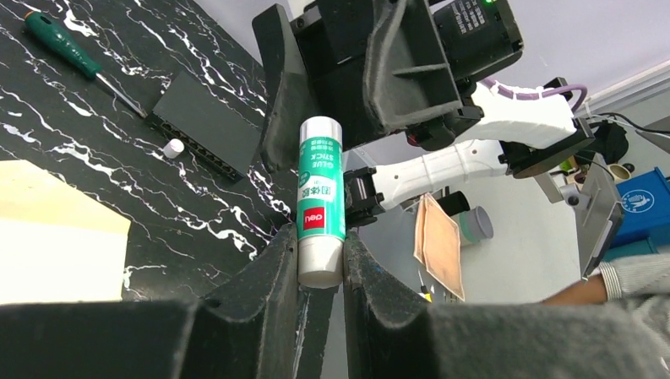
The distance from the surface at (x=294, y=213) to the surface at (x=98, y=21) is 407 mm.
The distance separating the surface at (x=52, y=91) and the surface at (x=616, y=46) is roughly 872 mm.
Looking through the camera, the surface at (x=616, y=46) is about 650 mm away.
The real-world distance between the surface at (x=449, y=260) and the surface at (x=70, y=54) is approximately 949 mm.
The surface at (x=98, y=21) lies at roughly 494 mm from the camera.
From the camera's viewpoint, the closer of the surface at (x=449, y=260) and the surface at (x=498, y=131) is the surface at (x=498, y=131).
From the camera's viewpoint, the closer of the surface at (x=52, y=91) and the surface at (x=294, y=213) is the surface at (x=52, y=91).
